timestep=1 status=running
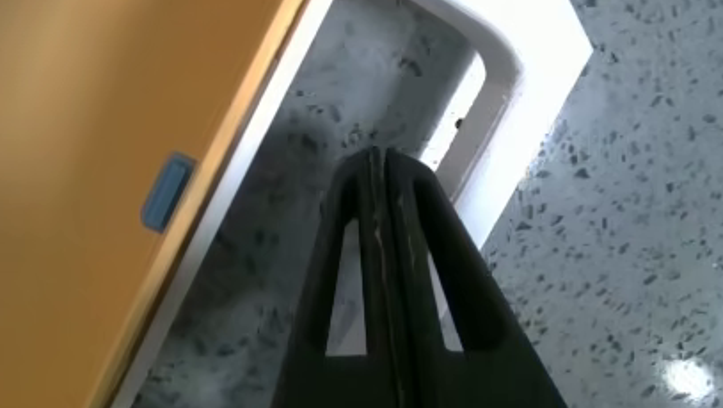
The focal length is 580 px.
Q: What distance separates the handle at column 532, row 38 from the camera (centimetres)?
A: 13.9 centimetres
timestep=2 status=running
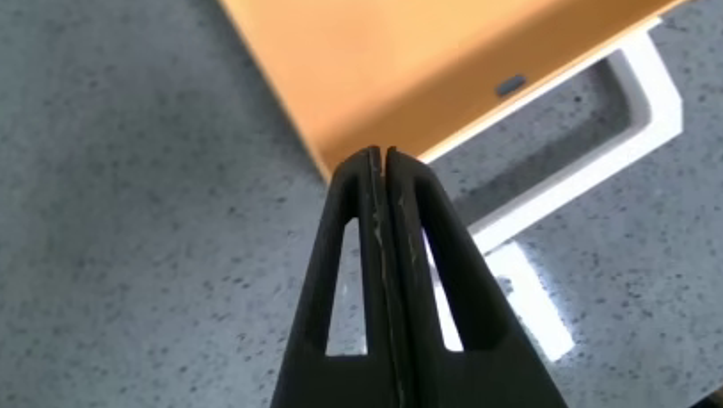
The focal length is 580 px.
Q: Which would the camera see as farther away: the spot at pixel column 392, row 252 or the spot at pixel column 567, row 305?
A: the spot at pixel column 567, row 305
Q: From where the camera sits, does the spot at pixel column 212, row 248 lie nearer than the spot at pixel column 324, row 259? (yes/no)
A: no
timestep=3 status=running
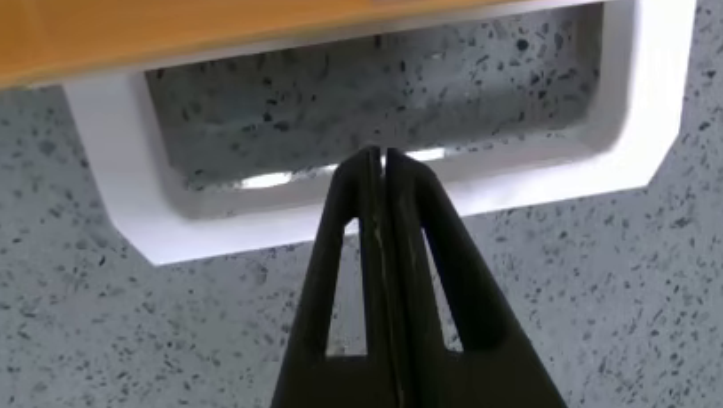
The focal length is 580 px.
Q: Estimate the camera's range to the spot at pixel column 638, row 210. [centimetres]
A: 19.6 centimetres
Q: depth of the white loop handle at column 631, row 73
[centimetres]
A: 15.3 centimetres
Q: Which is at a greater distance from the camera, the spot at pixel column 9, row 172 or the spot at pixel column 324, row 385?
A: the spot at pixel column 9, row 172
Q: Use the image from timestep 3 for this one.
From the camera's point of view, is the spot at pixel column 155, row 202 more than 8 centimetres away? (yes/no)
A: yes
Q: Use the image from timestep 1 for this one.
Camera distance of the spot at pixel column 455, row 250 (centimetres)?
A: 10.7 centimetres
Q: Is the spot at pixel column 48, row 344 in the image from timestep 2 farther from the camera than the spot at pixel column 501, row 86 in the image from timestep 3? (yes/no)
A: yes
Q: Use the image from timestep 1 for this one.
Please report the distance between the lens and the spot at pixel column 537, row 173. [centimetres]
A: 15.9 centimetres
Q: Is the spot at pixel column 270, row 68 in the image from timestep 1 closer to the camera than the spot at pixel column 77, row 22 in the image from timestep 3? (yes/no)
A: yes
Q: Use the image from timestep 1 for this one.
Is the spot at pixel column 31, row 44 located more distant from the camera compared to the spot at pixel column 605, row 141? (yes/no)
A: no
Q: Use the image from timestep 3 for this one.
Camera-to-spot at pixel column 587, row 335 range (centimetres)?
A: 21.5 centimetres
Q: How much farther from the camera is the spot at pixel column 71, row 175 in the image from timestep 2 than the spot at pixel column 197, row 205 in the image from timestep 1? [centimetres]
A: 18.2 centimetres
